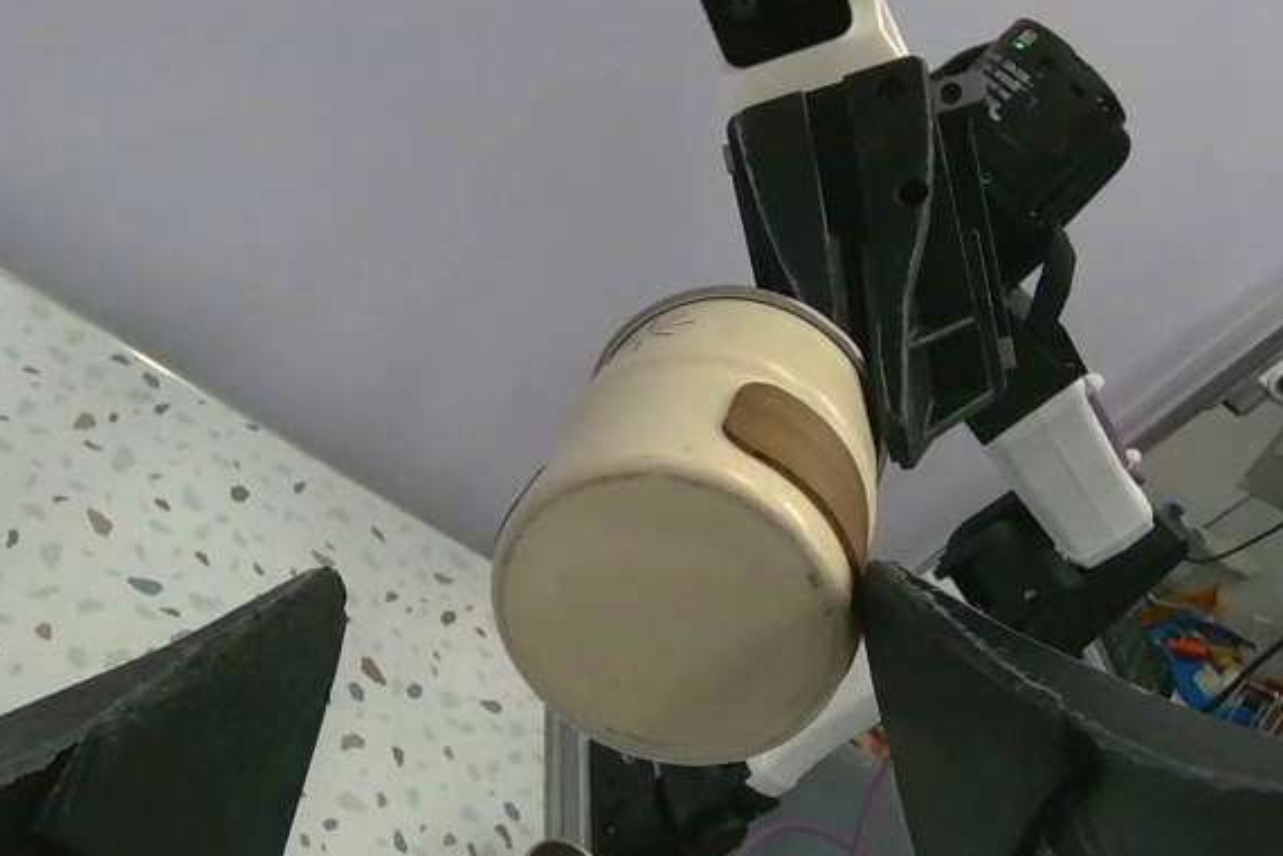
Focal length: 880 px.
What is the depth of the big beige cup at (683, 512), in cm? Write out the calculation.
Actual span ≈ 5.6 cm
Opposite edges: (560, 440), (851, 610)
Span in pixels = √((851 - 560)² + (610 - 440)²) = 337 px
Depth = focal length · actual span / span in pixels = 880 · 5.6 / 337 = 14.6 cm
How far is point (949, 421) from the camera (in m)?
0.242
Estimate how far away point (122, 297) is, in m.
0.725
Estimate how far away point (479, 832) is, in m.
0.613
